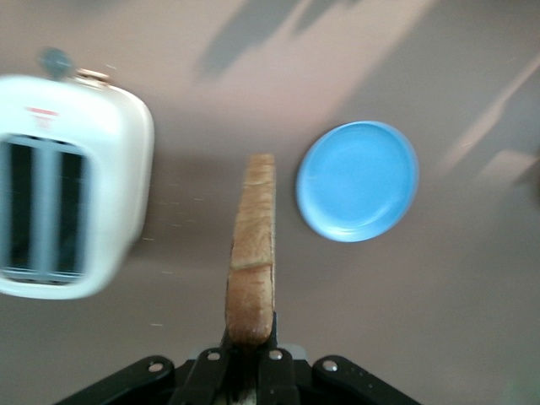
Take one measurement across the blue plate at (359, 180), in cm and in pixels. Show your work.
Real size ≈ 19.9 cm
Edge pixels: (351, 123), (362, 240)
Apparent size = √((362 − 351)² + (240 − 123)²) = 118 px
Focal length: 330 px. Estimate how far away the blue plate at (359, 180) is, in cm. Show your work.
Distance = focal length × real size / apparent size = 330 × 19.9 / 118 = 55.7 cm
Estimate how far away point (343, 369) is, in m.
0.11
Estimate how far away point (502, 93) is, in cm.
55.2
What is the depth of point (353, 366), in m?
0.11
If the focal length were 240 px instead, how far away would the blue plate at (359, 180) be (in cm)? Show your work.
Distance = focal length × real size / apparent size = 240 × 19.9 / 118 = 40.5 cm
